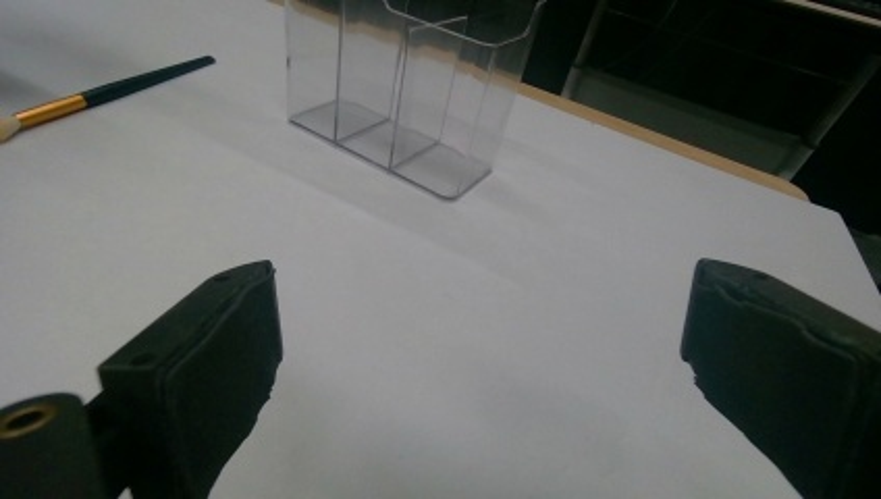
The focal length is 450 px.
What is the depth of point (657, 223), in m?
0.29
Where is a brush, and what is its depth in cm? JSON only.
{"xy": [115, 90], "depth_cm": 27.0}
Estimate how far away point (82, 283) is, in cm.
16.7
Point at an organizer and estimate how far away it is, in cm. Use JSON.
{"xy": [406, 67], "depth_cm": 22.5}
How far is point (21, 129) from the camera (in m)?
0.23
